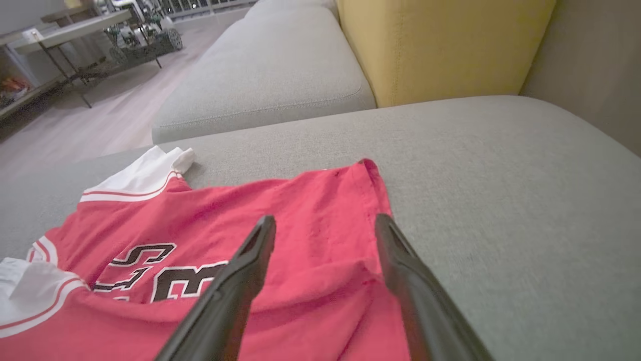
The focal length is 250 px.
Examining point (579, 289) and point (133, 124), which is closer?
point (579, 289)

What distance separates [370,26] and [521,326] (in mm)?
597

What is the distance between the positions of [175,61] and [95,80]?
79.1 cm

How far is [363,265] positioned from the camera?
18.7 cm

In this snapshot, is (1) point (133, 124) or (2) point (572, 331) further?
(1) point (133, 124)

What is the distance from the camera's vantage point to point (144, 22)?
224.9 cm

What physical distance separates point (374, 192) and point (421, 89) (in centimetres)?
36.6

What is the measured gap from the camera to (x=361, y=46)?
0.70 meters

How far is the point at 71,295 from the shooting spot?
20.5 centimetres

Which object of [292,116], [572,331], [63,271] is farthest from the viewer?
[292,116]

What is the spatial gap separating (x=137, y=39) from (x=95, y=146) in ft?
5.51

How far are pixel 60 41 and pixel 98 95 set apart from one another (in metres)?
0.46

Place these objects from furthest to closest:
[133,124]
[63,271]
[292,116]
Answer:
1. [133,124]
2. [292,116]
3. [63,271]

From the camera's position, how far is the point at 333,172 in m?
0.28

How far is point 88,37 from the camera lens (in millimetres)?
2426

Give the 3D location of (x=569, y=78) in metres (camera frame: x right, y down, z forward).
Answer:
(0.431, -0.175, 0.411)

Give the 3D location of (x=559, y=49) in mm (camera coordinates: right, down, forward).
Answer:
(424, -232, 421)

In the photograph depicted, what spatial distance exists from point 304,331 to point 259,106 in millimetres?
495

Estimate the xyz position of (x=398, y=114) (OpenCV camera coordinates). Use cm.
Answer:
(12.7, -10.6, 40.6)

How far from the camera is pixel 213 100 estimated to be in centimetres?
58.9

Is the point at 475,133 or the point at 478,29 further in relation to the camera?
the point at 478,29

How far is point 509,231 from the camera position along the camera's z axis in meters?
0.23

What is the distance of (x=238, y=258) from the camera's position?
0.270 feet
